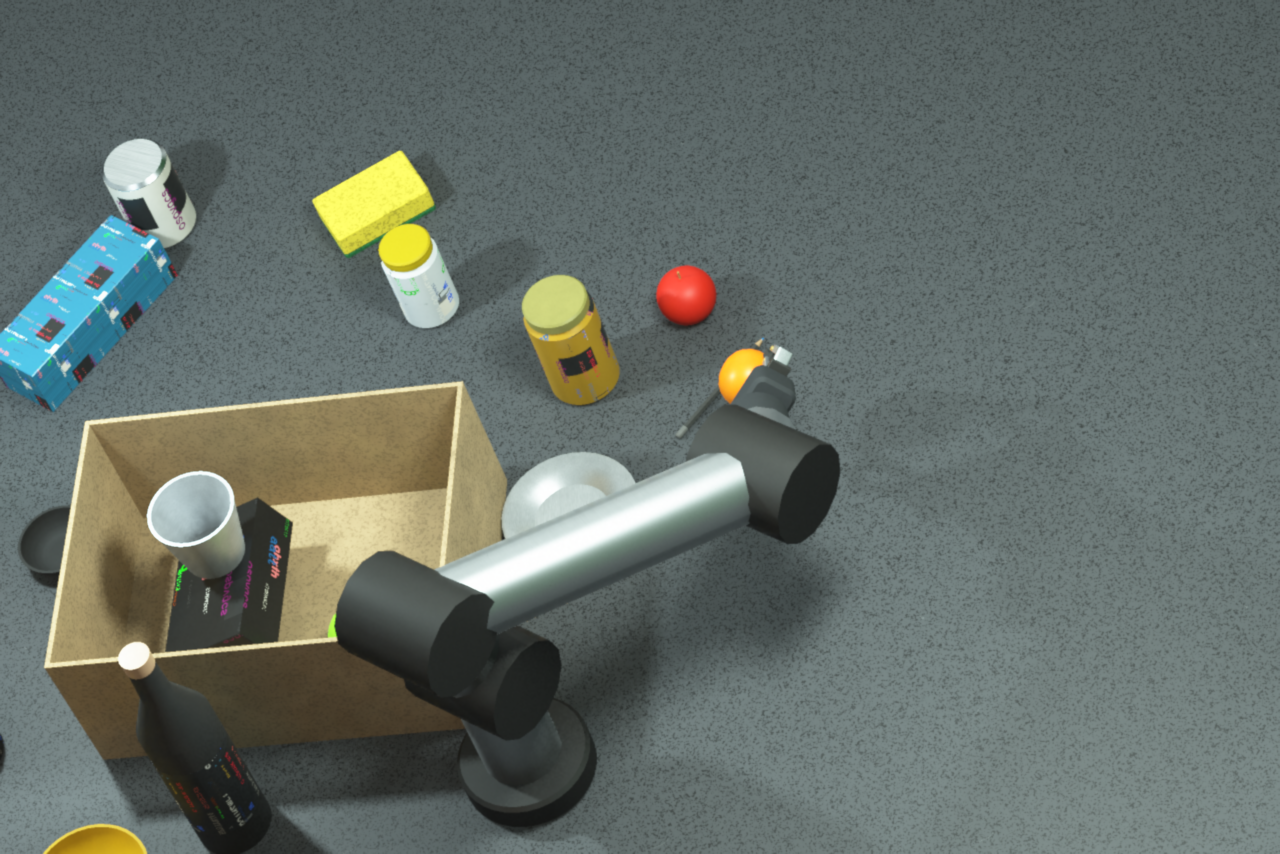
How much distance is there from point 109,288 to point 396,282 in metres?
0.337

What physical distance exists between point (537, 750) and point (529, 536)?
0.258m

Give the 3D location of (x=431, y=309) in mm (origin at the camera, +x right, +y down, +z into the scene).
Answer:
(-221, -124, 4348)

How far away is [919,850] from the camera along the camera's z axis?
3848 millimetres

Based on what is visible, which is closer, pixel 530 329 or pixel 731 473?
pixel 731 473

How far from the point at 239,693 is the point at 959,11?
111.8cm

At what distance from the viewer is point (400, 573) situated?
3725mm

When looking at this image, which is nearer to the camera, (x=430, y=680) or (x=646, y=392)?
(x=430, y=680)

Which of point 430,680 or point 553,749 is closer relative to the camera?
point 430,680

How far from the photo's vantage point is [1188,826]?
379.5 cm

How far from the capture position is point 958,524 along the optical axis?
13.322ft

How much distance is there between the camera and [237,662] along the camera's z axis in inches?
156.76

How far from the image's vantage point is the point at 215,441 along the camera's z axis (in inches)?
165.12

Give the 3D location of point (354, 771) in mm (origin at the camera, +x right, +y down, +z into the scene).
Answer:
(-282, 340, 4057)

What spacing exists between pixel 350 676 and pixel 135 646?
0.252 metres

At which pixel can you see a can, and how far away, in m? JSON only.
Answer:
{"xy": [149, 191], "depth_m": 4.463}

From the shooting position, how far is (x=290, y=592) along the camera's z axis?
4206 mm

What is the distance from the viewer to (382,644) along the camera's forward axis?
3709mm

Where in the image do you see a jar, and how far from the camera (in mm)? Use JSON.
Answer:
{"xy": [418, 276], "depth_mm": 4305}
